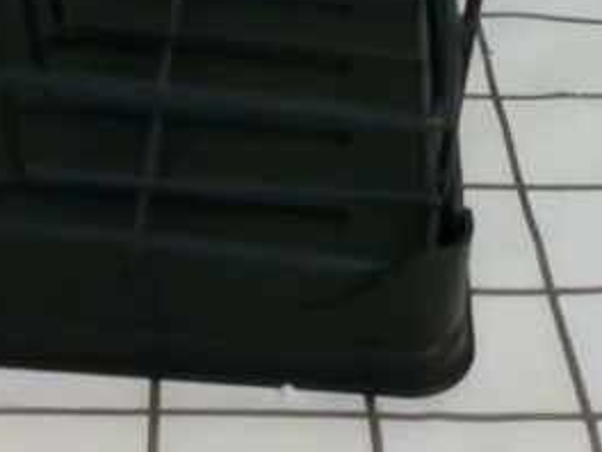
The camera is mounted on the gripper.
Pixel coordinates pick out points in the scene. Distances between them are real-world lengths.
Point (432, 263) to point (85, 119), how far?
11.1 centimetres
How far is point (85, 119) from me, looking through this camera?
35.6 centimetres
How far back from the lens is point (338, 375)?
30.8 centimetres
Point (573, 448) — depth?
30.4 centimetres
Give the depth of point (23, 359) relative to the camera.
30.9 centimetres
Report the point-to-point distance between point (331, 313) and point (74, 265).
5.6 centimetres
